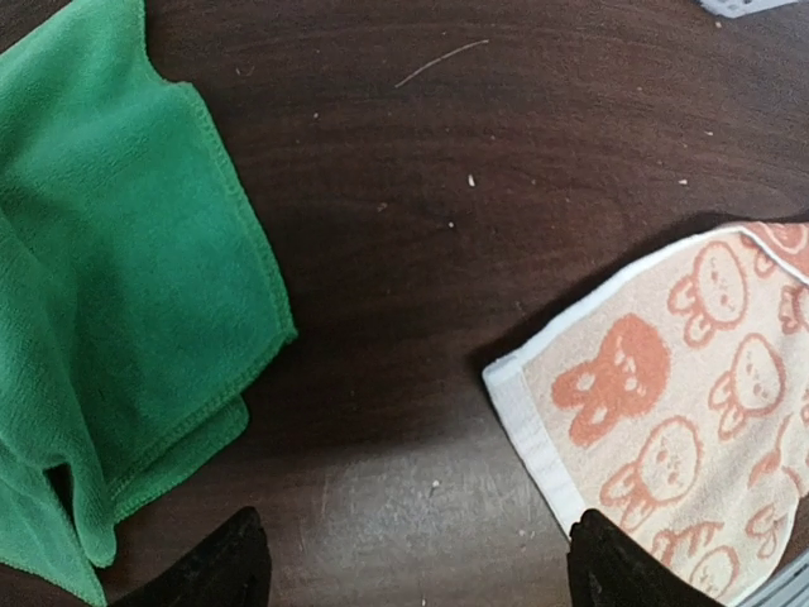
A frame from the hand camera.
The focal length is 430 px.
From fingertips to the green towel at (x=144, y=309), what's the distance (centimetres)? 13.0 centimetres.
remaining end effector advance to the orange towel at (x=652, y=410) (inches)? 3.3 inches.
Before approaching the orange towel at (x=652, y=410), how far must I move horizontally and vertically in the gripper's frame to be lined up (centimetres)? Right: 11.2 centimetres / down: 2.9 centimetres.
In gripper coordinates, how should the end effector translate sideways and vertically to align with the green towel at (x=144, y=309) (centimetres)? Left: 10.7 centimetres / up: 3.0 centimetres.
